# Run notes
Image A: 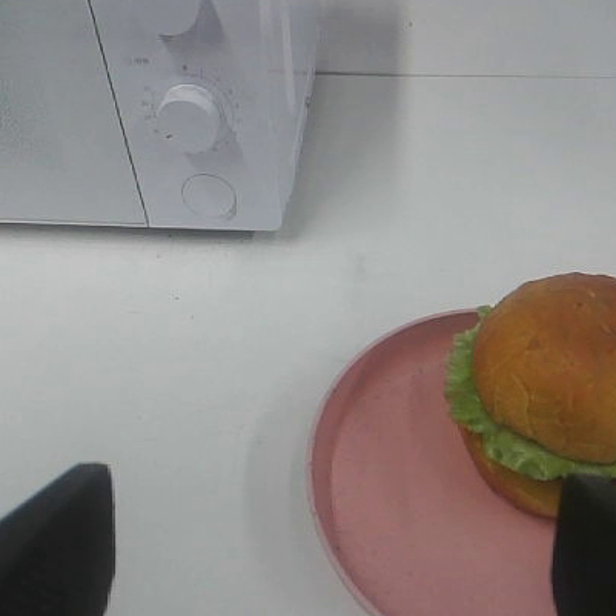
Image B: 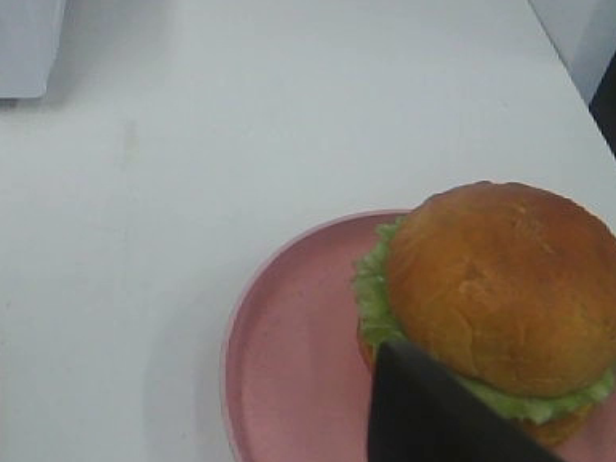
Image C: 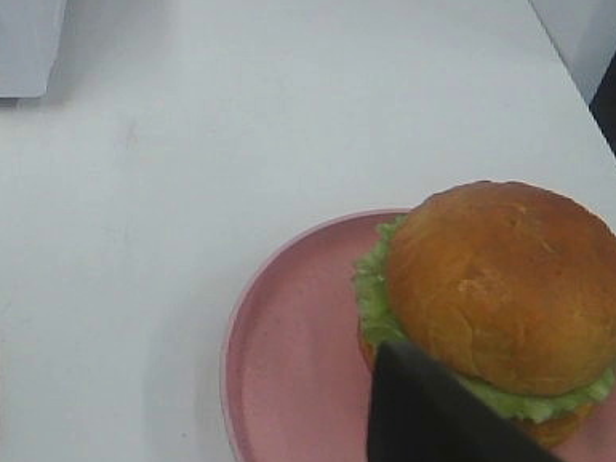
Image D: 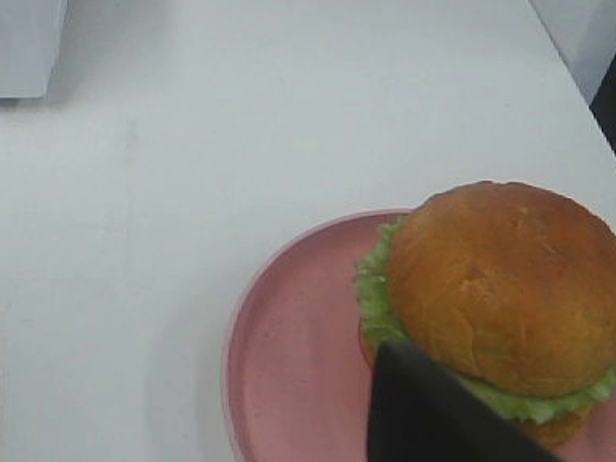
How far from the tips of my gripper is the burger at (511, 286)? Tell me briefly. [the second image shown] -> Distance from the fingertips to the burger at (511, 286): 216 mm.
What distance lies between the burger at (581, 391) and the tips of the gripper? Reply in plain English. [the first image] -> Straight-line range from the fingertips to the burger at (581, 391): 198 mm.
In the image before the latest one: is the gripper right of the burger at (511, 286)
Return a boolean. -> false
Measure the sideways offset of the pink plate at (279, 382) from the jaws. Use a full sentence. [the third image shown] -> In the left-right direction, the pink plate at (279, 382) is displaced from the claw by 44 mm to the right.
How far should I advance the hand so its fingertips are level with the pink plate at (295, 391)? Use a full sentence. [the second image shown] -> Along where the gripper points, the separation between its tips and the pink plate at (295, 391) is 201 mm.
